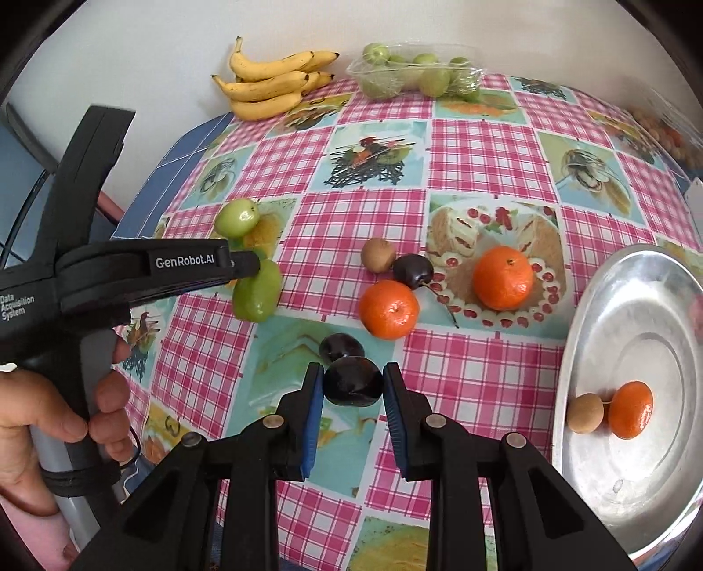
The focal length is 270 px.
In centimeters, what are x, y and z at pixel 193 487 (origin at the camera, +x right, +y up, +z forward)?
(-3.8, -4.6, 4.6)

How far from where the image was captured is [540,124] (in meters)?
0.204

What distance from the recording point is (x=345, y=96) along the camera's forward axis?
333 millimetres

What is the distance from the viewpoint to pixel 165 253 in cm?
7.8

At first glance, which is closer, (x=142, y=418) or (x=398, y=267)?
(x=398, y=267)

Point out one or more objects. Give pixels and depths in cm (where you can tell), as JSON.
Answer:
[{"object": "small mandarin", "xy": [631, 409]}, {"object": "brown kiwi-like fruit", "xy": [378, 255], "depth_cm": 17.9}, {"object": "small brown fruit", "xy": [585, 413]}, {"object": "dark plum", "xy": [352, 381], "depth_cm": 11.0}, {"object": "dark cherry", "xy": [411, 271], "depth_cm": 16.8}, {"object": "checked cloth", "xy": [483, 153], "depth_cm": 21.0}]

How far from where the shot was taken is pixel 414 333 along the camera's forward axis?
171 mm

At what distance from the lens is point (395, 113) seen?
268 millimetres

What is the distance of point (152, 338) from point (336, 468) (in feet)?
0.820

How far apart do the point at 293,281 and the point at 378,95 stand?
0.282m

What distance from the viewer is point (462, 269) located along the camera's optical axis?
178 millimetres

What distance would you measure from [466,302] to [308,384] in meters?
0.120

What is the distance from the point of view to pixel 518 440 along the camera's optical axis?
2.42 inches

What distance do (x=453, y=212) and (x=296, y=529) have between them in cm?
26.5

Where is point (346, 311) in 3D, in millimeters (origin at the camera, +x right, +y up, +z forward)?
(-3, -7, 192)

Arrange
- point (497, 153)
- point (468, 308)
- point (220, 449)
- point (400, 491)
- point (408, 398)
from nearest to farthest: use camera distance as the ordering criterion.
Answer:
point (220, 449) → point (408, 398) → point (400, 491) → point (468, 308) → point (497, 153)

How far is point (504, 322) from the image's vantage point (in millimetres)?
155

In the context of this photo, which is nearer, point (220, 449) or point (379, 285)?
point (220, 449)
